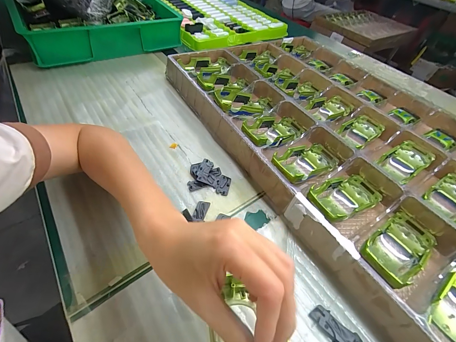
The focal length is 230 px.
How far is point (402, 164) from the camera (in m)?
0.389
